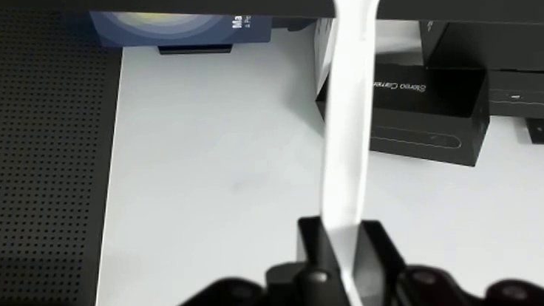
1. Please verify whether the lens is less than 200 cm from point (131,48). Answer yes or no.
yes
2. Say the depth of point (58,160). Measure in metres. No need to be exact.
0.76
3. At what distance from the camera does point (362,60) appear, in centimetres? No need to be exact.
16
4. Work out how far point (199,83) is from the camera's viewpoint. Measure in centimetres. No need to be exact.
84
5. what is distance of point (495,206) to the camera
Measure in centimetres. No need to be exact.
81
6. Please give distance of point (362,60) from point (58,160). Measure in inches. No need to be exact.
27
